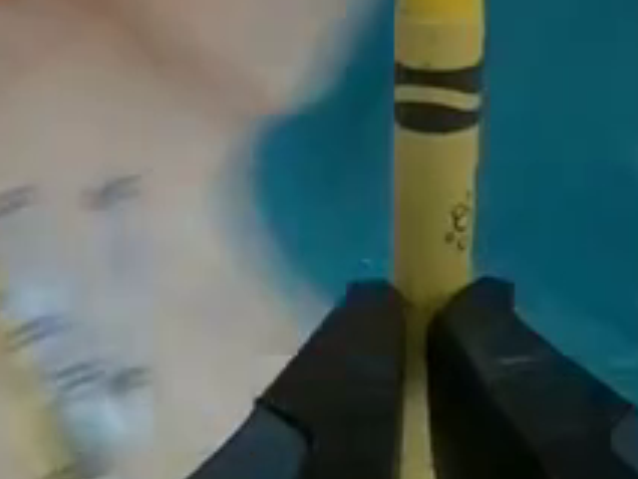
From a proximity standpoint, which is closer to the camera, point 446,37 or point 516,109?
point 446,37

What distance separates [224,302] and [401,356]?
22.8 centimetres

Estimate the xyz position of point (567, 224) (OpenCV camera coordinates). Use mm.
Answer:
(72, -5, 284)

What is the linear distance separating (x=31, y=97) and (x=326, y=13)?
103 millimetres

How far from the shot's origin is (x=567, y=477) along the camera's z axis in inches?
2.60

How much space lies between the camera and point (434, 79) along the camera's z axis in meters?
0.092

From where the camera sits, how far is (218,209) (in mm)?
312

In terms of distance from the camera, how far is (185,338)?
0.317 metres

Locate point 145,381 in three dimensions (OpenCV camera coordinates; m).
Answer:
(-0.055, 0.045, 0.320)

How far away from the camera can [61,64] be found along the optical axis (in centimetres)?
32.0

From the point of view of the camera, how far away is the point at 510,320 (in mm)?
95

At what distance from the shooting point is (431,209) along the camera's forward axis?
96 mm

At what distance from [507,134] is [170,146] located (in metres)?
0.107

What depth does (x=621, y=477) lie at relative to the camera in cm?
6.5

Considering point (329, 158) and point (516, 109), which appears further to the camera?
point (516, 109)

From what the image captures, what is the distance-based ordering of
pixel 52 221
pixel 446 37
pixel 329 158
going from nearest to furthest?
pixel 446 37
pixel 329 158
pixel 52 221

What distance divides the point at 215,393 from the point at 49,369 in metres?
0.056

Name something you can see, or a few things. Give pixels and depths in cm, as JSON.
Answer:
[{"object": "yellow crayon", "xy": [434, 85], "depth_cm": 9.3}]
